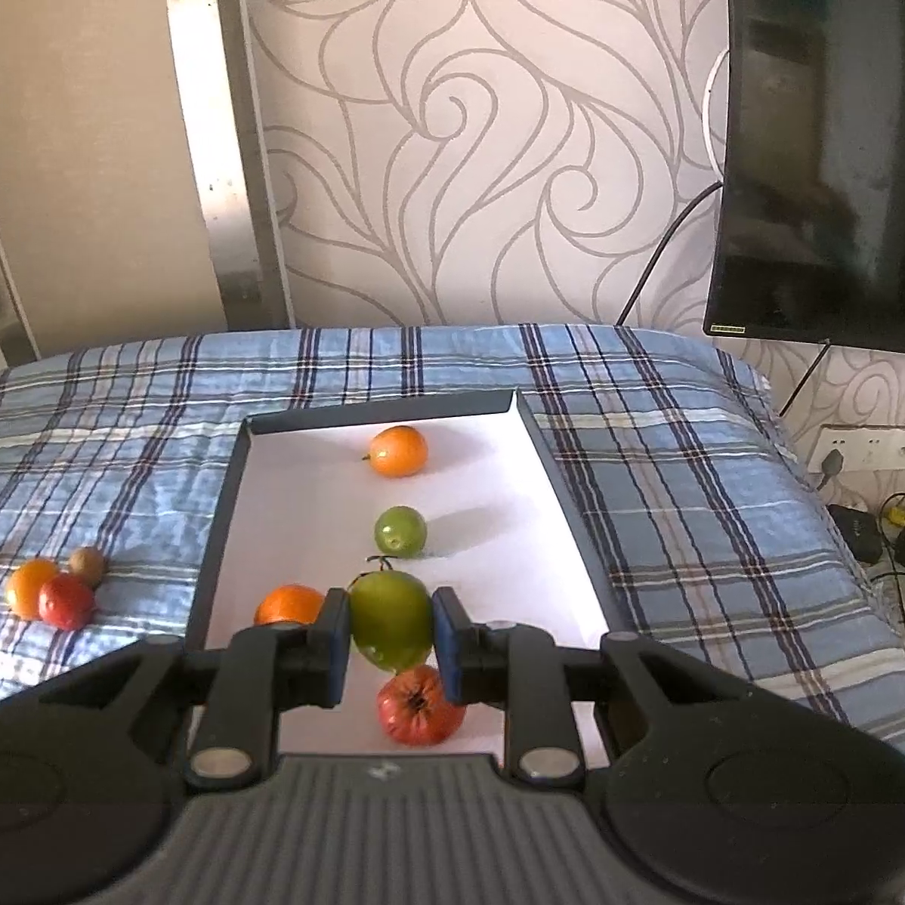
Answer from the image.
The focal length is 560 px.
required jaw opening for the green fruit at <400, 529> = 26 mm
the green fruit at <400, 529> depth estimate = 277 mm
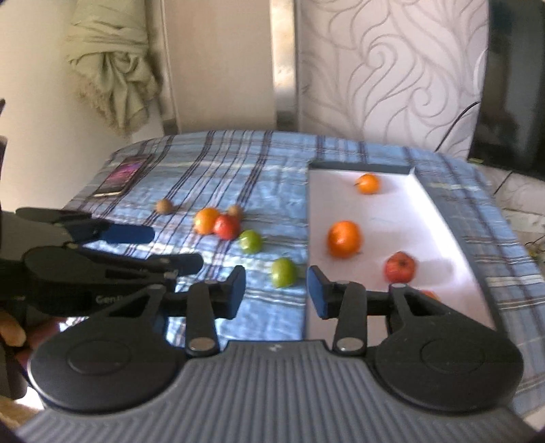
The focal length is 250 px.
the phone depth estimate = 438 mm
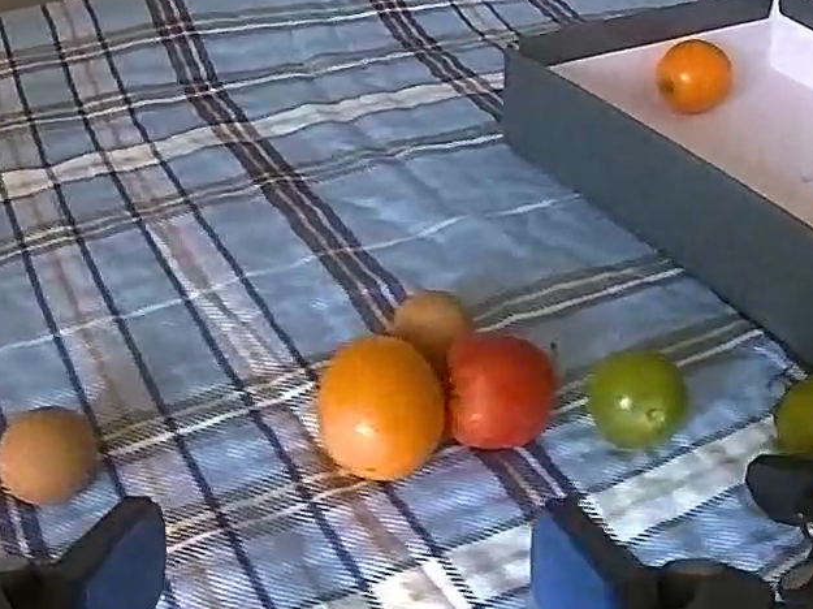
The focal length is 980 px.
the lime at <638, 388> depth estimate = 240 mm
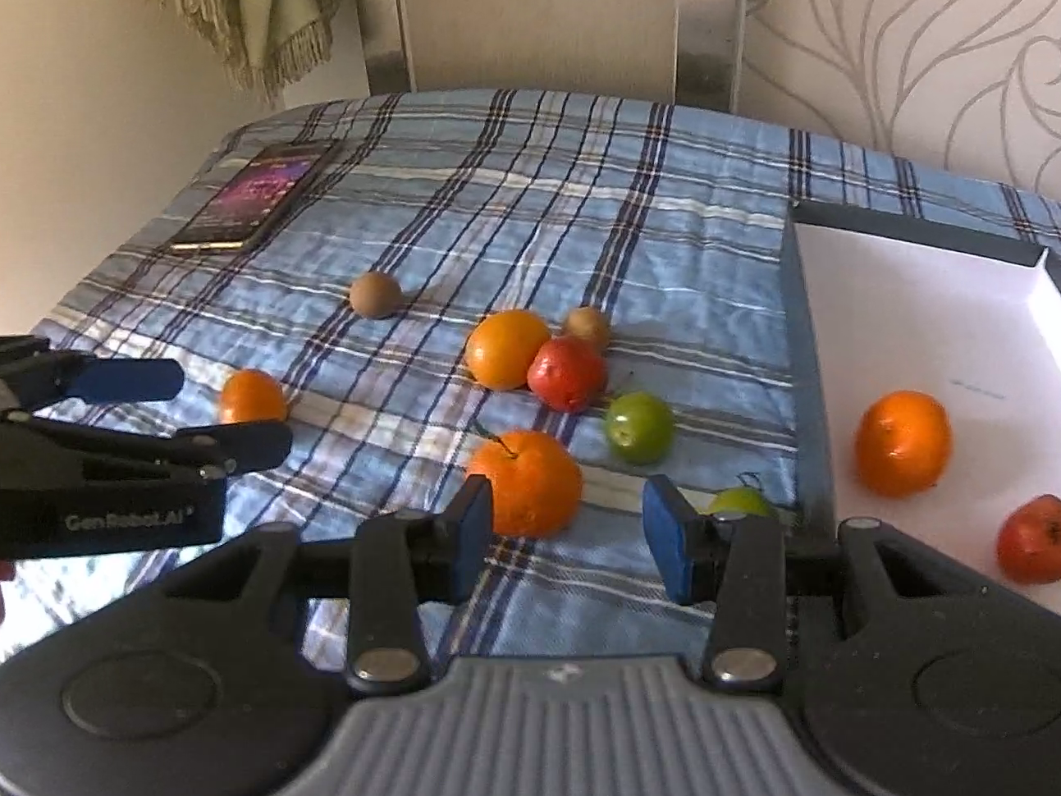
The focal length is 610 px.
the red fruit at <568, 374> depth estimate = 238 mm
